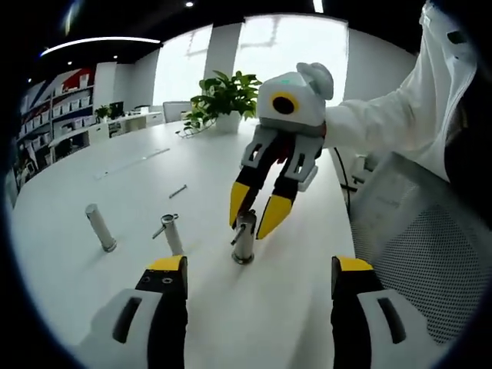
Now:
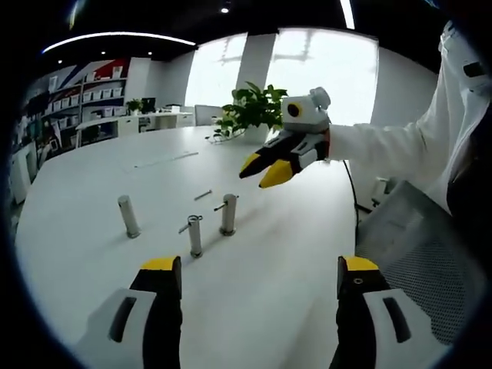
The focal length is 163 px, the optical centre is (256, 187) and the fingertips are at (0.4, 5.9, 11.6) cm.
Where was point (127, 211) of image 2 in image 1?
[98, 222]
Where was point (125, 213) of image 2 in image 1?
[96, 225]
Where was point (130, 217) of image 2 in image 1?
[101, 228]
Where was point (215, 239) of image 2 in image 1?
[196, 239]
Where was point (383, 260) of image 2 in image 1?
[380, 240]
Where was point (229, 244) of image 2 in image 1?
[210, 242]
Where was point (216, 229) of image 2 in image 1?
[195, 227]
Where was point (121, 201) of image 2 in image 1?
[88, 211]
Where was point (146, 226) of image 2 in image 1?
[121, 236]
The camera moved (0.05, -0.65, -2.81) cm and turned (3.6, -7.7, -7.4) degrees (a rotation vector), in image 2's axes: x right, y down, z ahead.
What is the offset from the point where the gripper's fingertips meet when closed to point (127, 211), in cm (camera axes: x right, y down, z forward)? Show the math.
In image 1: (98, 222)
Lens distortion: too large to triangulate
Depth by eye ≈ 17.3 cm
Right of the camera ≈ -17.9 cm
Down from the camera ≈ 3.3 cm
Offset = (right, down, depth) − fingertips = (-17.9, 3.3, 17.3) − (0.4, 5.9, 11.6) = (-18.3, -2.6, 5.7) cm
Would closing now pinch that exact spot? no
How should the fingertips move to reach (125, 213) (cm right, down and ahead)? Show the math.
In image 1: (96, 225)
Lens distortion: too large to triangulate
Depth by eye ≈ 17.1 cm
Right of the camera ≈ -18.3 cm
Down from the camera ≈ 3.6 cm
Offset = (right, down, depth) − fingertips = (-18.3, 3.6, 17.1) − (0.4, 5.9, 11.6) = (-18.7, -2.3, 5.5) cm
Would closing now pinch that exact spot? no
